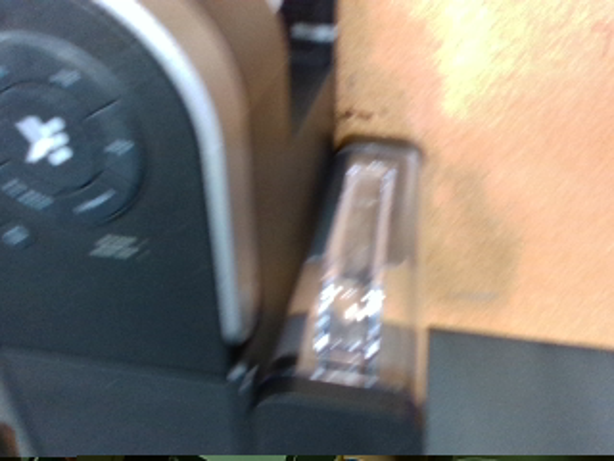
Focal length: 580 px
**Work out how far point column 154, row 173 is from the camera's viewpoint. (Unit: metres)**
0.199 m.

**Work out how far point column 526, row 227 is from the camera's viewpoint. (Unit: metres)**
0.528 m.

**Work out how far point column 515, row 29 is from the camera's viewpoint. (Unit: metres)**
0.441 m.

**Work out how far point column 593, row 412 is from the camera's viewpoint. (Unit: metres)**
0.524 m.

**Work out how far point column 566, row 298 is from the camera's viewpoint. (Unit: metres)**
0.561 m.

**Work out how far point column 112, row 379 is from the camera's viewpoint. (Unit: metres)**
0.261 m.

